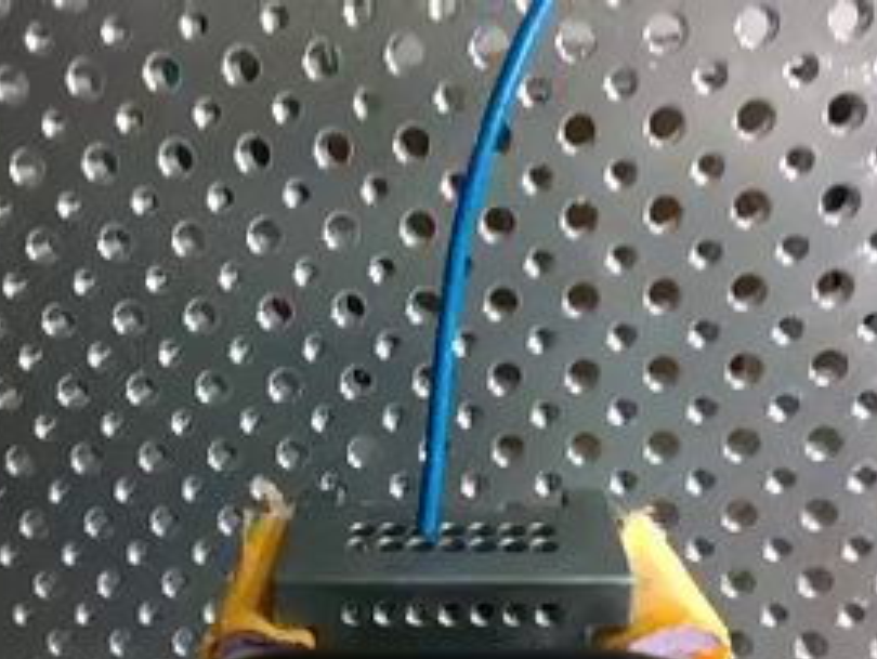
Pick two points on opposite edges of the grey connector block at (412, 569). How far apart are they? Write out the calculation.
Real size ≈ 3.9 cm
Endpoints: (277, 569), (628, 569)
Apparent size = 628 - 277 = 351 px
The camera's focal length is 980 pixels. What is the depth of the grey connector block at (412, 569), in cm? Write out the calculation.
Distance = focal length · real size / apparent size = 980 · 3.9 / 351 = 10.9 cm
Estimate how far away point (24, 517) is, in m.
0.288
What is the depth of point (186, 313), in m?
0.260
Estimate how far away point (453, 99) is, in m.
0.236
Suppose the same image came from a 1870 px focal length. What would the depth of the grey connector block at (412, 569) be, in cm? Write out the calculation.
Distance = focal length · real size / apparent size = 1870 · 3.9 / 351 = 20.8 cm
